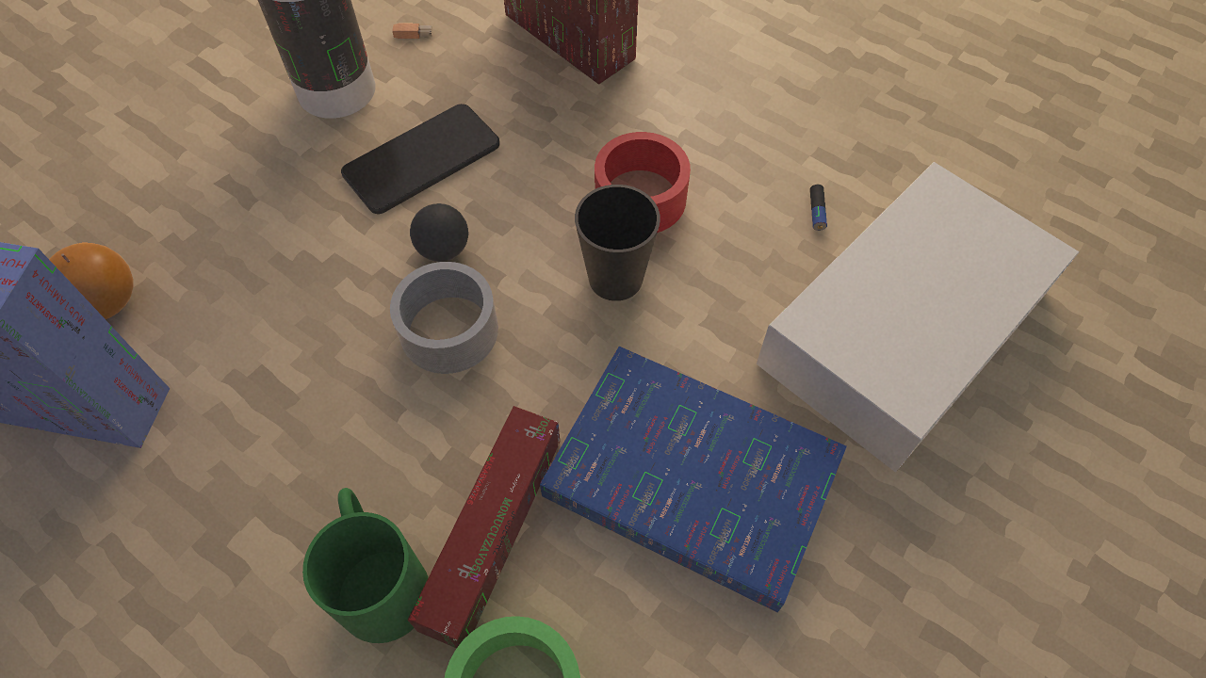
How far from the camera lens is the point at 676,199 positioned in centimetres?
86.8

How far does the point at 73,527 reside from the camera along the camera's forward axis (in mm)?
740

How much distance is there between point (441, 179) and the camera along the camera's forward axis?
0.928 metres

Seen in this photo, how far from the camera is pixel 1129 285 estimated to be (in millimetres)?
865

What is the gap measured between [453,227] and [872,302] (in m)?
0.393

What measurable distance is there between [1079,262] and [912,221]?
0.203 meters

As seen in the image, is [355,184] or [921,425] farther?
[355,184]

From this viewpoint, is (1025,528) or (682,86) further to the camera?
(682,86)

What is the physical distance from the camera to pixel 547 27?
100.7cm

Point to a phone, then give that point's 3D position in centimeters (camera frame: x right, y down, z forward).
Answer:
(419, 158), at (-19.6, -19.3, 93.6)

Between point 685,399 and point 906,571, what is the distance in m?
0.230

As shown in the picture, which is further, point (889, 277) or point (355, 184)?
point (355, 184)

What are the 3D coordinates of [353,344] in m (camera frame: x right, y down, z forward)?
(-0.236, 0.005, 0.830)

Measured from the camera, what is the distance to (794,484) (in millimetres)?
729

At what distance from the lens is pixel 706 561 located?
0.697 metres

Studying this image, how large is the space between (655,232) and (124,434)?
489 millimetres

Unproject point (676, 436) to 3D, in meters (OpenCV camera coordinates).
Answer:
(0.063, 0.084, 0.751)

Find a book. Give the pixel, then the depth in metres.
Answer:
(695, 476), 0.733 metres

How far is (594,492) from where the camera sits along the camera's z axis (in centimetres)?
72.5
